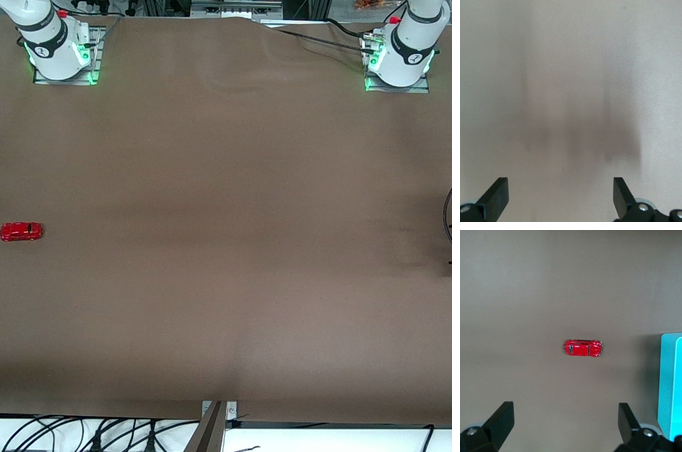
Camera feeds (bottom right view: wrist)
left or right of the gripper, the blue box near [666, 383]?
right
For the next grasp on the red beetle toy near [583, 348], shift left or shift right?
right
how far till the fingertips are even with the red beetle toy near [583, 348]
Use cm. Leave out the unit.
34.2
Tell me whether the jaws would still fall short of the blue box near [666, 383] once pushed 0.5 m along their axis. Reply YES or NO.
NO
